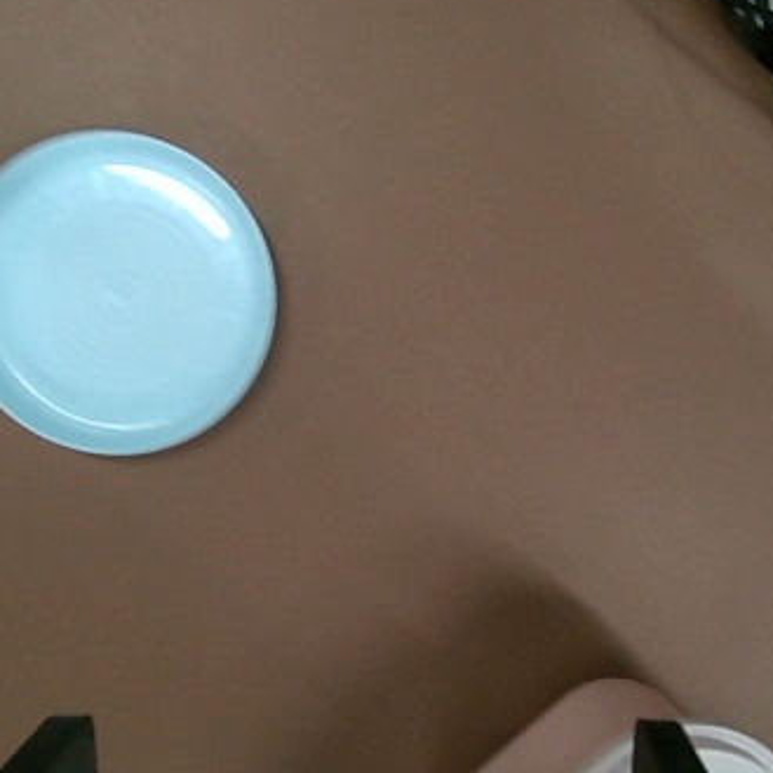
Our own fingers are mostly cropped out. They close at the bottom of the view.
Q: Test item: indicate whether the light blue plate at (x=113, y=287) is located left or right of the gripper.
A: Left
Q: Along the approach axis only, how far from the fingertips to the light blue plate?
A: 38.4 centimeters
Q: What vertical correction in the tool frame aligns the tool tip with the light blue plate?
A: Up by 11.1 centimeters
